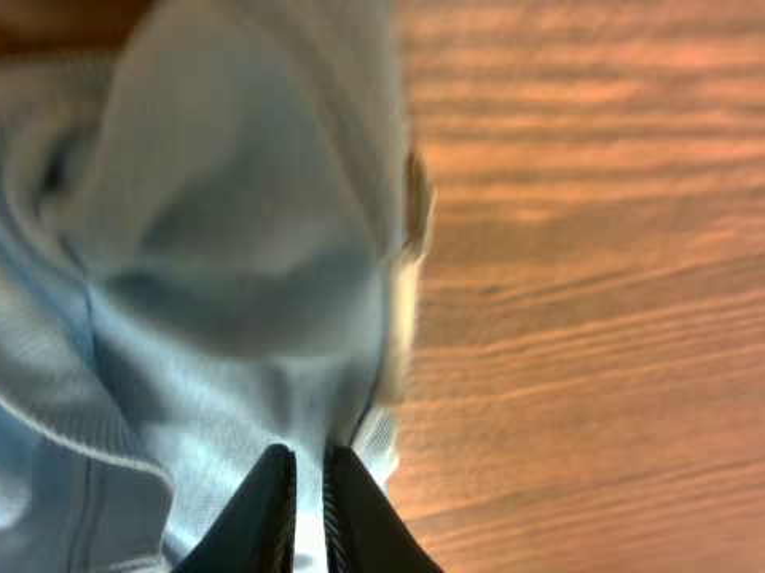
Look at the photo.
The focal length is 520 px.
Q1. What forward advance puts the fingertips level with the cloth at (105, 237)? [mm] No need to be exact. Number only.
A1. 27

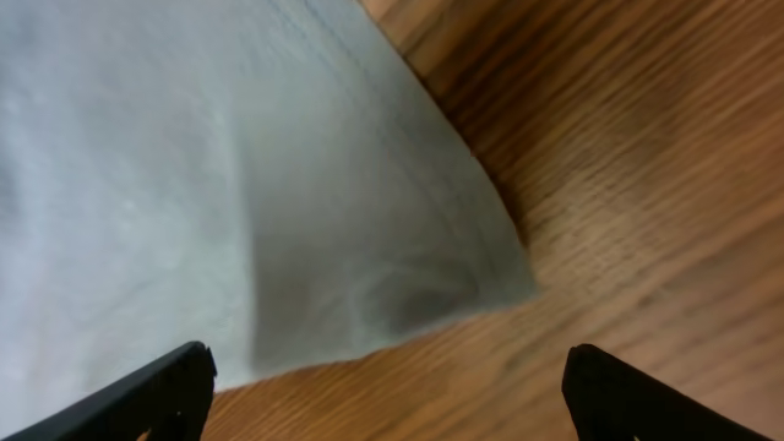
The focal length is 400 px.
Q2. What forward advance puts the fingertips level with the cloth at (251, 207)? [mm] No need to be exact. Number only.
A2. 37

